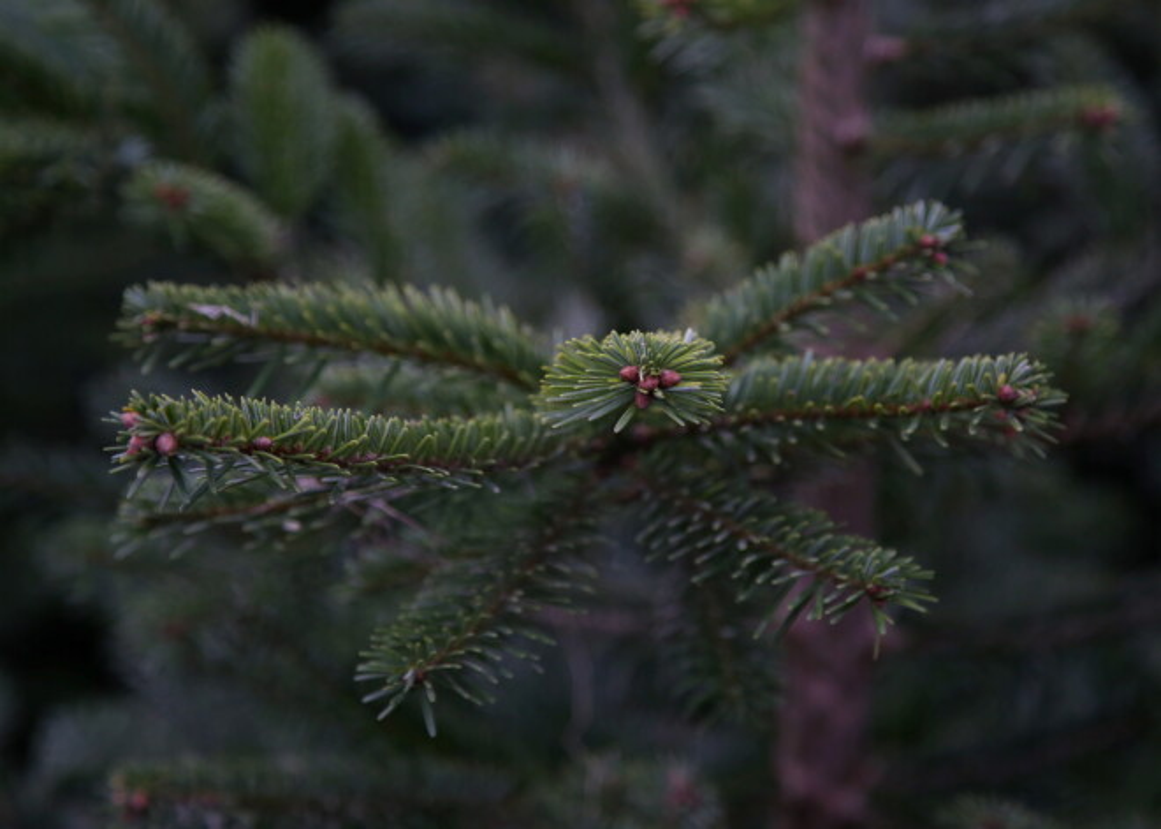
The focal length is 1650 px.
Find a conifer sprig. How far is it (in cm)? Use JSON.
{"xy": [317, 442], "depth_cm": 43.8}
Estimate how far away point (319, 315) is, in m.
0.514
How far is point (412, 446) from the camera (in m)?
0.458
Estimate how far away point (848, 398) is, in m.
0.491
